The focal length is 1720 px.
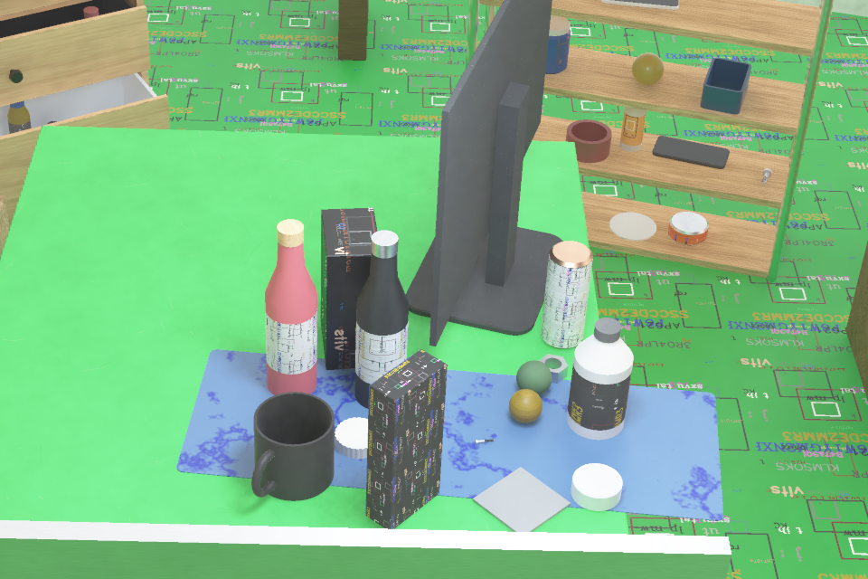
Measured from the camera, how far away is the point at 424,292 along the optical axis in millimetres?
2205

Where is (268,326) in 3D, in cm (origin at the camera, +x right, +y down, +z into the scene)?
(-19.2, 4.2, 199.4)

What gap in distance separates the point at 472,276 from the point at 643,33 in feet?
7.88

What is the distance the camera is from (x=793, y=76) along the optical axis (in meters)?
4.35

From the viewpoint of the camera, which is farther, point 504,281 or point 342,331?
point 504,281

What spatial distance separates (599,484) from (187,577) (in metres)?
0.64

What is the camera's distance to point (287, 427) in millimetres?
1958

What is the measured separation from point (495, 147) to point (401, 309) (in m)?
0.27

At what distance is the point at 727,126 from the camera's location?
414.9 cm

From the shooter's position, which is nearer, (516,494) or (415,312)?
(516,494)

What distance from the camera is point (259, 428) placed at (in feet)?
6.31

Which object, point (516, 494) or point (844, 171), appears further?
point (844, 171)

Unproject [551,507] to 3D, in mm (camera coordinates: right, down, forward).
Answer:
(131, 243, 1915)

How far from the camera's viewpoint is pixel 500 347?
2140 mm

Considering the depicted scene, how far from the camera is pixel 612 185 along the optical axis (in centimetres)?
392.5

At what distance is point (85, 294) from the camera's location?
2.19 meters

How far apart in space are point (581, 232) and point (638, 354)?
1.15 m
